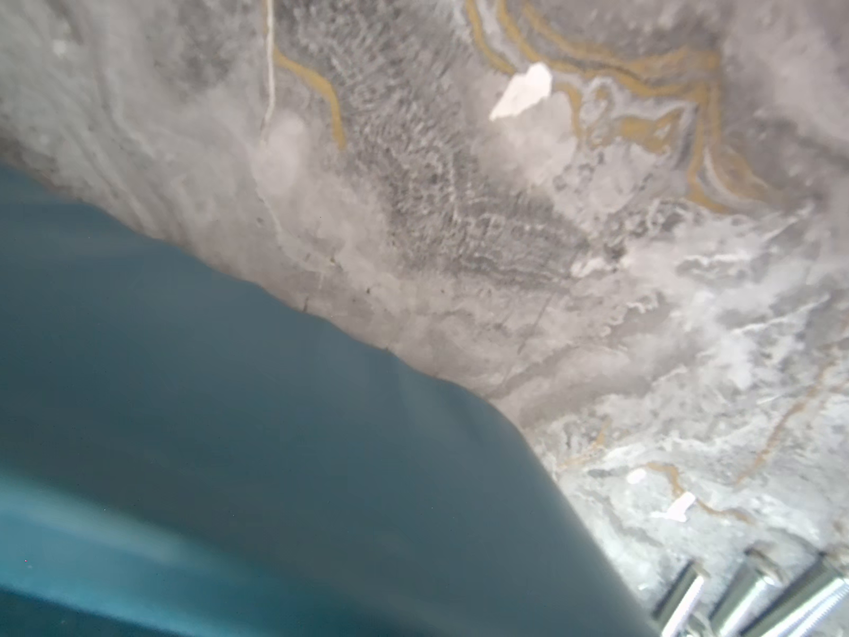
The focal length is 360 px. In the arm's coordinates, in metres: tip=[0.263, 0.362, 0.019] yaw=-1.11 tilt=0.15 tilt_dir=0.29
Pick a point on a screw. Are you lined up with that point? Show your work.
Screw: at (756, 576)
Going straight down, the gripper lands at: (400, 493)
Offset right in the image: about 0.113 m
Offset up in the image: about -0.029 m
Image right, in the arm's axes = (cos(yaw), sin(yaw)) = (cos(-1.11), sin(-1.11)) = (0.445, -0.896)
Image up, in the arm's axes = (-sin(yaw), cos(yaw)) = (0.896, 0.445)
Move = offset right * image right + offset up * image up = 0.113 * (0.445, -0.896) + (-0.029) * (0.896, 0.445) = (0.024, -0.114) m
Target = tip + move = (0.263, 0.362) + (0.024, -0.114) = (0.287, 0.248) m
Distance to move = sqrt(0.024^2 + (-0.114)^2) = 0.116 m
Lined up (within 0.02 m)? 0.116 >= 0.02, so no
